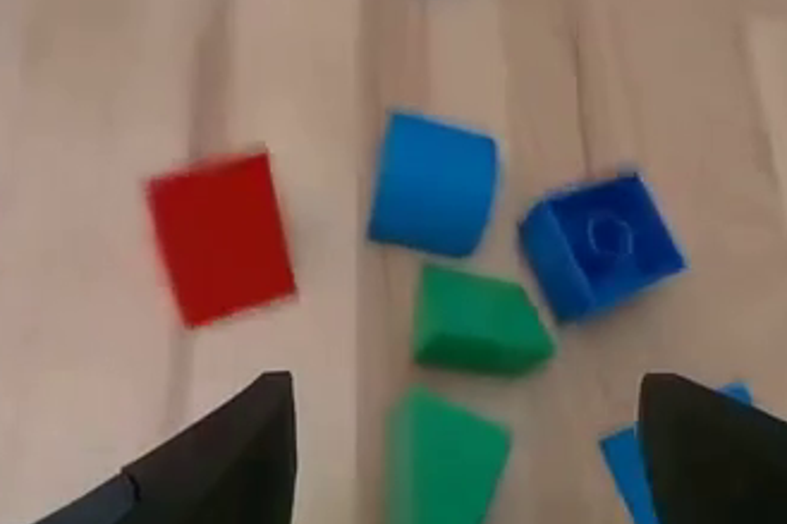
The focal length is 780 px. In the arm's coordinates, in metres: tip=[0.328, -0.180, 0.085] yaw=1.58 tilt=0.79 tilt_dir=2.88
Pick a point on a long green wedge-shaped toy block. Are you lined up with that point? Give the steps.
Long green wedge-shaped toy block: pixel (450, 446)
Going straight down, the gripper lands at: (337, 504)
Error right in the image ≈ 0.018 m
Error up in the image ≈ 0.009 m
Image right, in the arm's axes = (cos(yaw), sin(yaw)) = (cos(1.58), sin(1.58)) = (-0.009, 1.000)
Image up, in the arm's axes = (-sin(yaw), cos(yaw)) = (-1.000, -0.009)
Move = error right · image right + error up · image up = 0.018 · (-0.009, 1.000) + 0.009 · (-1.000, -0.009) = (-0.009, 0.018) m
Target = tip + move = (0.328, -0.180) + (-0.009, 0.018) = (0.319, -0.162) m
Length of the move = √((-0.009)² + 0.018²) = 0.02012 m
Lined up (within 0.02 m)? 0.02012 ≥ 0.02, so no
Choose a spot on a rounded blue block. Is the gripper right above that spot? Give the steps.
Rounded blue block: pixel (436, 183)
Going straight down, the gripper lands at: (337, 504)
Error right in the image ≈ 0.019 m
Error up in the image ≈ 0.079 m
Image right, in the arm's axes = (cos(yaw), sin(yaw)) = (cos(1.58), sin(1.58)) = (-0.009, 1.000)
Image up, in the arm's axes = (-sin(yaw), cos(yaw)) = (-1.000, -0.009)
Move = error right · image right + error up · image up = 0.019 · (-0.009, 1.000) + 0.079 · (-1.000, -0.009) = (-0.079, 0.018) m
Target = tip + move = (0.328, -0.180) + (-0.079, 0.018) = (0.249, -0.162) m
Length of the move = √((-0.079)² + 0.018²) = 0.081 m
Lined up (within 0.02 m)? 0.081 ≥ 0.02, so no
